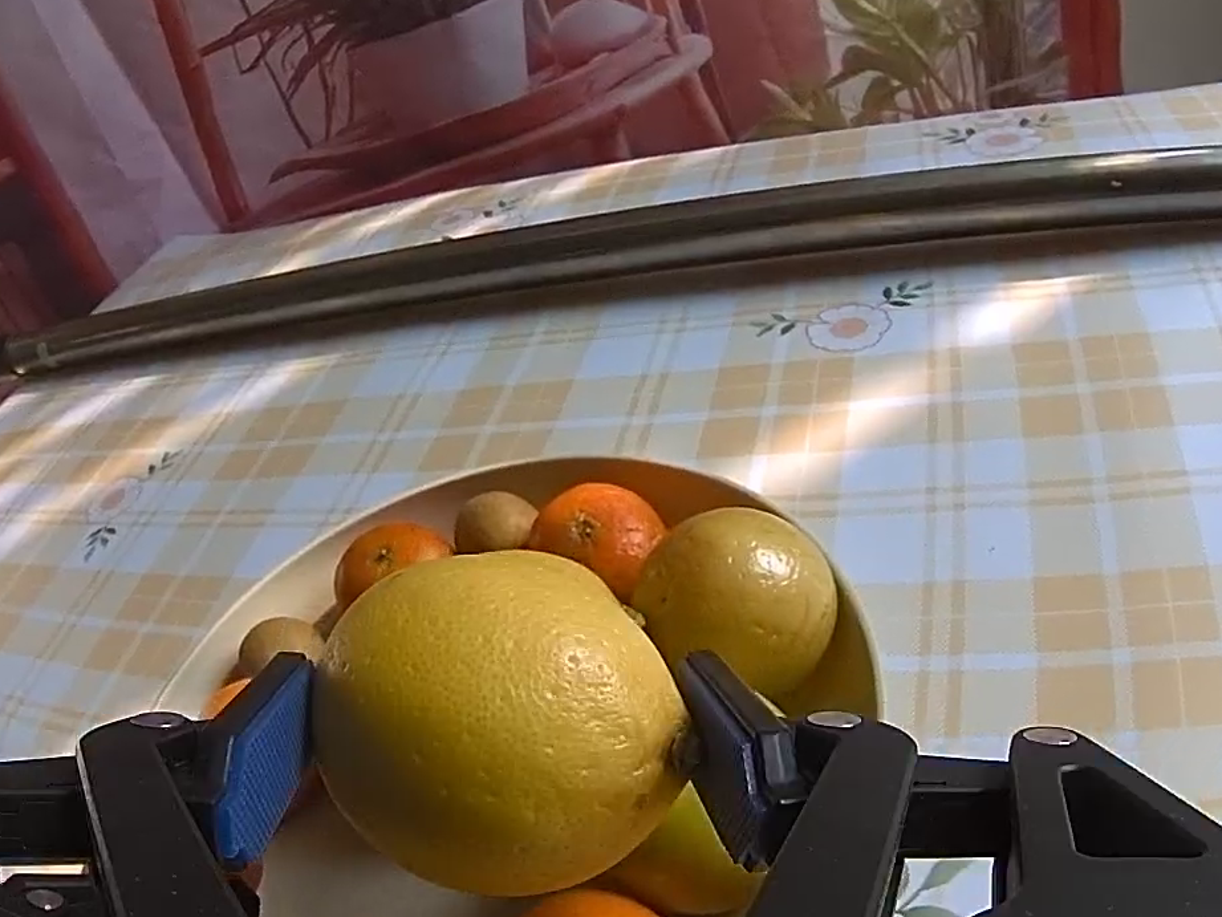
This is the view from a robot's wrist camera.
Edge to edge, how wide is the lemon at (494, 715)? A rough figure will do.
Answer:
~5 cm
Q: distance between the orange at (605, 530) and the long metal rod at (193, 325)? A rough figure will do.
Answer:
~34 cm
